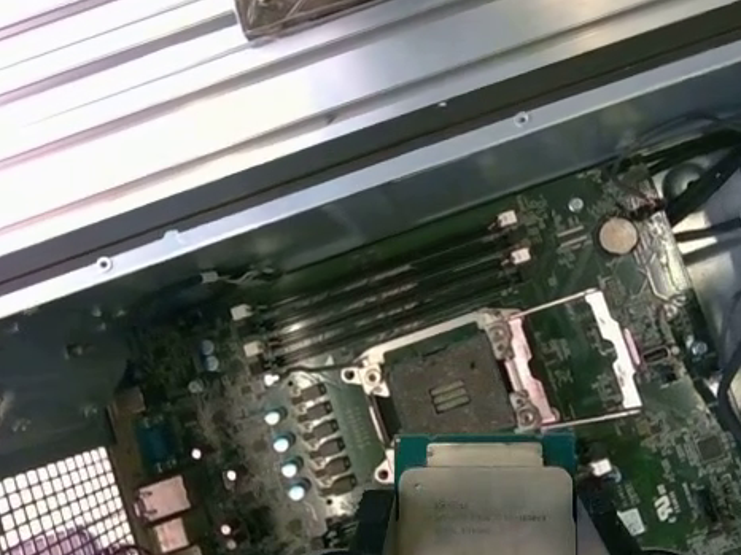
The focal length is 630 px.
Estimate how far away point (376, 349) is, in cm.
33.9
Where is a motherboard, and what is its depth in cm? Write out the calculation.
Location: (531, 314)
Edges: (139, 525), (714, 362)
Span in pixels = sqrt((714 - 139)^2 + (525 - 362)^2) = 598 px
True span ≈ 30.4 cm
Depth = focal length * true span / span in pixels = 630 * 30.4 / 598 = 32.0 cm
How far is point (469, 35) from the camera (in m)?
0.376
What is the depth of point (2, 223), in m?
0.372
